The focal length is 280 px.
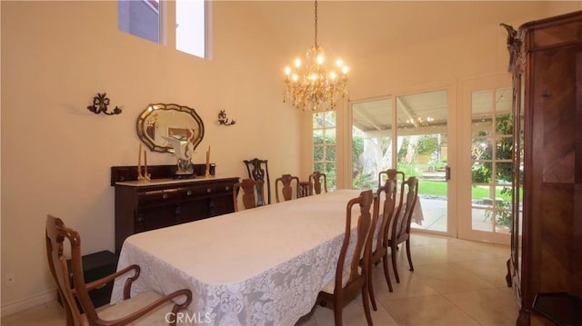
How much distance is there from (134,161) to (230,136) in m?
1.39

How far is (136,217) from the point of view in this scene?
102 inches

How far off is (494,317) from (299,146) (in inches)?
153

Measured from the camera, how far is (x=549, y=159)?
5.43ft

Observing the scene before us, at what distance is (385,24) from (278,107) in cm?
208

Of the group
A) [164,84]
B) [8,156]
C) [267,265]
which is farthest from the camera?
[164,84]

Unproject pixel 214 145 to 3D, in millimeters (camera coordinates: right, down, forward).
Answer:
(-1065, -239, 3850)

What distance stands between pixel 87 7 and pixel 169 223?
87.8 inches

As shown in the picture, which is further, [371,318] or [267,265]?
[371,318]

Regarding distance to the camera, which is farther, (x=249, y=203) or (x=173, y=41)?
(x=173, y=41)

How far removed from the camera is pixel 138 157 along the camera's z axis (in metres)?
2.96

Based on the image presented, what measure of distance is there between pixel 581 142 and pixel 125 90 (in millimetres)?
3706

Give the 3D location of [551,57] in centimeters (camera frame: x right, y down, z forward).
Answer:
(152, -62, 162)

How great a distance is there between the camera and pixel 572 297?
5.31 ft

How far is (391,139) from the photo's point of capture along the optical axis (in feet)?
14.7

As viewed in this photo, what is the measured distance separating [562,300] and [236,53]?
4262 mm

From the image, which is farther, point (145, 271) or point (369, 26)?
point (369, 26)

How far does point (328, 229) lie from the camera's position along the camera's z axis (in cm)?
177

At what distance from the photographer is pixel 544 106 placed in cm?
165

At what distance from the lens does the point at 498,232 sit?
3646 mm

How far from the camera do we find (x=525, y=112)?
1731 mm

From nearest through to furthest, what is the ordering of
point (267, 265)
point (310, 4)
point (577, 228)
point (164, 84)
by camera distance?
1. point (267, 265)
2. point (577, 228)
3. point (164, 84)
4. point (310, 4)

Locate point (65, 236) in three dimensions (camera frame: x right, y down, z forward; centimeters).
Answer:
(-82, 27, 101)
